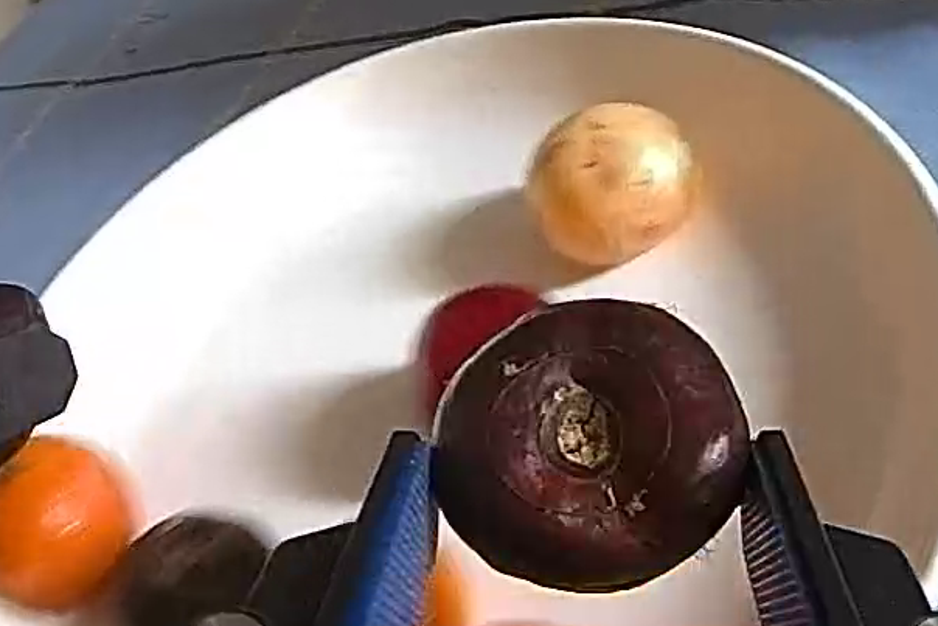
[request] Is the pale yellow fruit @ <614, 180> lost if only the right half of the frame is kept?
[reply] No
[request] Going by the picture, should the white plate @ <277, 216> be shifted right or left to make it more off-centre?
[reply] Left
